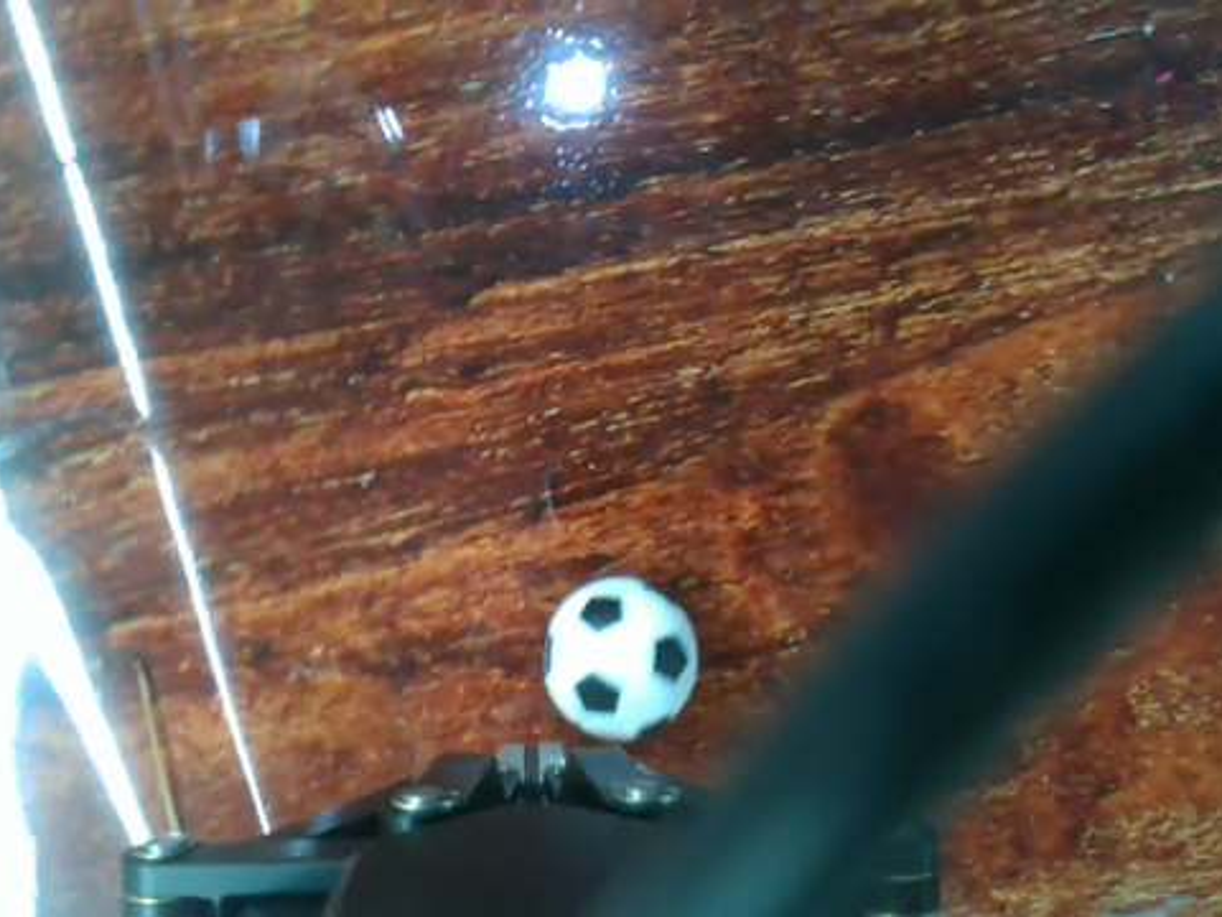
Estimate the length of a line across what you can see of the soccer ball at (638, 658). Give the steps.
Actual size: about 3.4 cm
Edges: (546, 658), (696, 658)
Size in the image = 696 - 546 = 150 px
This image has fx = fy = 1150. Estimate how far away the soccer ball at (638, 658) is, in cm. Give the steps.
Depth = focal length * actual size / size in the image = 1150 * 3.4 / 150 = 26.1 cm
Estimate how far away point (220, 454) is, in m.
0.287
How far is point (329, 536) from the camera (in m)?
0.286
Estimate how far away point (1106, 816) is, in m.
0.278
